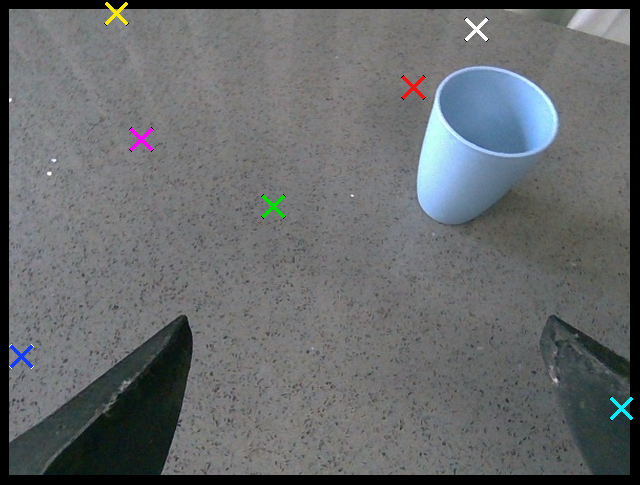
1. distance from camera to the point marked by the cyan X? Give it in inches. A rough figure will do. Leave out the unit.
3
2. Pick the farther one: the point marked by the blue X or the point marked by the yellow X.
point marked by the yellow X
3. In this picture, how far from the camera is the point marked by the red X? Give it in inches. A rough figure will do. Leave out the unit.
17
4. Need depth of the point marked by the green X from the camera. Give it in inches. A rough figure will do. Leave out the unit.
14
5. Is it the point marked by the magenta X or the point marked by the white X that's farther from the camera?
point marked by the white X
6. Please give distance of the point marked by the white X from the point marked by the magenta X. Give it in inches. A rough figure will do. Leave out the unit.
15
